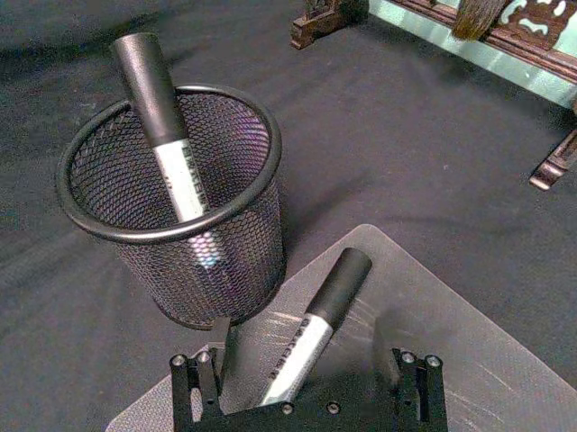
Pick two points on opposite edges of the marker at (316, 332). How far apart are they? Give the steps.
Physical size ≈ 1.7 cm
Edge pixels: (300, 323), (329, 339)
Apparent size = √((329 - 300)² + (339 - 323)²) = 33 px
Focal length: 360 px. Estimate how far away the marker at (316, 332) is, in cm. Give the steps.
Depth = focal length × physical size / apparent size = 360 × 1.7 / 33 = 18.5 cm
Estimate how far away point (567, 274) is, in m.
0.208
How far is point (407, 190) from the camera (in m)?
0.247
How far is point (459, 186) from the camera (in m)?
0.249
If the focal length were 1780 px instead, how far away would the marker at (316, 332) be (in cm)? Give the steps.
Depth = focal length × physical size / apparent size = 1780 × 1.7 / 33 = 91.7 cm
